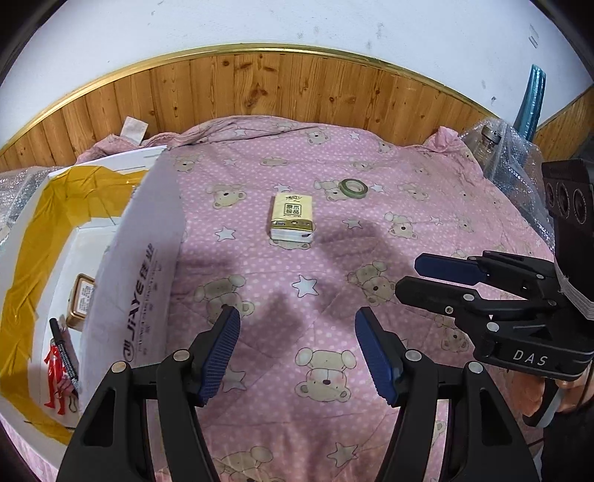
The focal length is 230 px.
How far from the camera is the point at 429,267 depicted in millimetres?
157

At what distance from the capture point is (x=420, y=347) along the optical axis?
0.216 m

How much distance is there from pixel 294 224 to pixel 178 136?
338 mm

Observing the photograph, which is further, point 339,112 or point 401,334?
point 339,112

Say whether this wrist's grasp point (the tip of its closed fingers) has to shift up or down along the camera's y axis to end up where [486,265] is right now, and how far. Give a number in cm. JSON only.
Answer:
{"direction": "up", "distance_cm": 2.4}

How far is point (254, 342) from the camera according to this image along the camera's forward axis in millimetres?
209

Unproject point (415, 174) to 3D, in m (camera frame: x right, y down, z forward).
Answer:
(0.275, -0.178, 0.456)

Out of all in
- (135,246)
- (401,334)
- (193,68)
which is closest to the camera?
(135,246)

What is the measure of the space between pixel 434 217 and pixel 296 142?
0.310 meters

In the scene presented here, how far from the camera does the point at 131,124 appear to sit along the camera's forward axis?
32.9 cm

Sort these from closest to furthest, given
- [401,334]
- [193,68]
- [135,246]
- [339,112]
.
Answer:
[135,246] → [401,334] → [193,68] → [339,112]

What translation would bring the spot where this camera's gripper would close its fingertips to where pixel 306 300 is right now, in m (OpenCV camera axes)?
(0.011, 0.019, 0.114)

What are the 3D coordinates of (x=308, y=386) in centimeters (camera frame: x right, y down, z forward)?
(1.1, 12.7, 18.7)

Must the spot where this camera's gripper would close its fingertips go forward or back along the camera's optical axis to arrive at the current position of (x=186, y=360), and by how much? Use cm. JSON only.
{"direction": "back", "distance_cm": 6.1}

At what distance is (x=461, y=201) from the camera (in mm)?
419

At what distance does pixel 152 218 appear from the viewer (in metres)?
0.176

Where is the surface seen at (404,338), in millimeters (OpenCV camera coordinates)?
(120, 98, 222)

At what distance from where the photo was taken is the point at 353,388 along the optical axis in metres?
0.188

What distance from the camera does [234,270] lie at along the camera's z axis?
0.847ft

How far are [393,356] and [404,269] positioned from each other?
23.5 centimetres

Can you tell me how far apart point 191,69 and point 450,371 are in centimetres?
55.0

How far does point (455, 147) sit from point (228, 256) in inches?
26.93

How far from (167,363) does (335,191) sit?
361 millimetres

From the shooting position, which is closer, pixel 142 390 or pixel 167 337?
pixel 142 390

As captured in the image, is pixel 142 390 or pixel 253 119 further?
pixel 253 119

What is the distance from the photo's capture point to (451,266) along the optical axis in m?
0.143

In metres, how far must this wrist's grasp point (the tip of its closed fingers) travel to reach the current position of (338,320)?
0.118
